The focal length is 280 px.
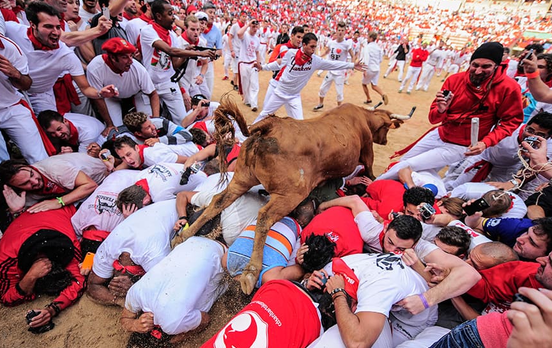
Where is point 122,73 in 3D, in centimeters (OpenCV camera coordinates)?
(-229, -150, 418)

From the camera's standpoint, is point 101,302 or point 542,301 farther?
point 101,302

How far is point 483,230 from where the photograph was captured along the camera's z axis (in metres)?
2.91

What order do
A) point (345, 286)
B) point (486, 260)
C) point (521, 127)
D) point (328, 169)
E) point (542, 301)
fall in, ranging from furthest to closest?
1. point (521, 127)
2. point (328, 169)
3. point (486, 260)
4. point (345, 286)
5. point (542, 301)

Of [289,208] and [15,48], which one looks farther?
[15,48]

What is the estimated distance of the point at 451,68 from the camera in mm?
16019

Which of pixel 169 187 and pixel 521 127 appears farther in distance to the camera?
pixel 521 127

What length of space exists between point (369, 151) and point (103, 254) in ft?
10.8

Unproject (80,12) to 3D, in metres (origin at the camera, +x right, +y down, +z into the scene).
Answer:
(-3.44, -2.83, 4.93)

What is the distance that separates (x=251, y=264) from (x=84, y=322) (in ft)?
5.33

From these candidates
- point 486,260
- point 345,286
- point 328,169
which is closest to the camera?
point 345,286

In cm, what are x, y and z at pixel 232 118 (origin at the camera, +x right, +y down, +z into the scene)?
(-38, -49, 249)

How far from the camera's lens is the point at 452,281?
2.02 meters

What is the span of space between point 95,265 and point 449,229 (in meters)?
3.21

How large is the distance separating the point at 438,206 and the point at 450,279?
4.04 feet

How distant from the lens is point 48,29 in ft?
10.8

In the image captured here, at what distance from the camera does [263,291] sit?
1.85 m

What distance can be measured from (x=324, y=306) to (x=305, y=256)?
0.43 meters

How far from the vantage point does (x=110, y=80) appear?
420 cm

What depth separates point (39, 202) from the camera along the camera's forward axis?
299 centimetres

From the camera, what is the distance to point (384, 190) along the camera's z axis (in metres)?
3.41

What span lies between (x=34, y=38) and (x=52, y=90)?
0.84 metres

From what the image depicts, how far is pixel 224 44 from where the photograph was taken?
37.7 ft
